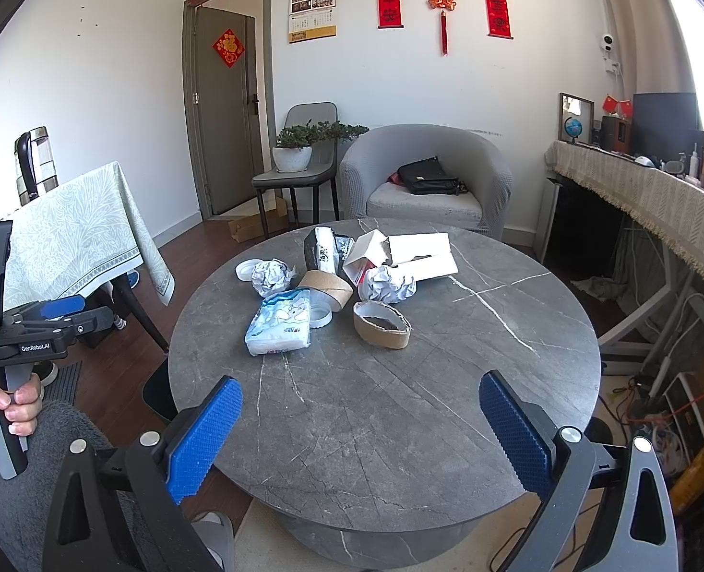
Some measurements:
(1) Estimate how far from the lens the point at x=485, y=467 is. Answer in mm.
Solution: about 150 millimetres
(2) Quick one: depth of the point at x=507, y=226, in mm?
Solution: about 1616 millimetres
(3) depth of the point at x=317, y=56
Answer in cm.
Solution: about 140.1 centimetres
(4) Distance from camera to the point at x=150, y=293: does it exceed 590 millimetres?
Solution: yes
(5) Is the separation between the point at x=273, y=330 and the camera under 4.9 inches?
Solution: no
